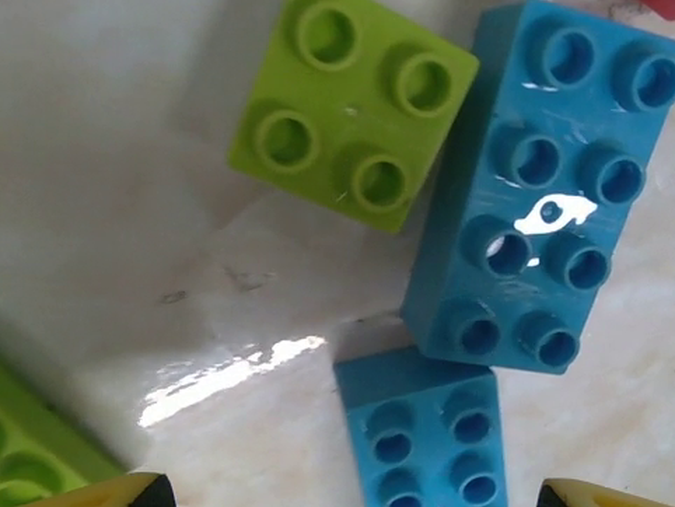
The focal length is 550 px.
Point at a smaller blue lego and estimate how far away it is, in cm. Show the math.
Pixel: (432, 500)
Edge pixels: (364, 498), (505, 465)
Size in pixels = sqrt((505 - 364)**2 + (498 - 465)**2) = 145 px
True size ~ 3.1 cm
Distance from the camera = focal length * true size / size in pixels = 550 * 3.1 / 145 = 11.8 cm
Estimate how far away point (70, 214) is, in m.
0.105
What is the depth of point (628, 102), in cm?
9.0
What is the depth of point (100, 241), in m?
0.107
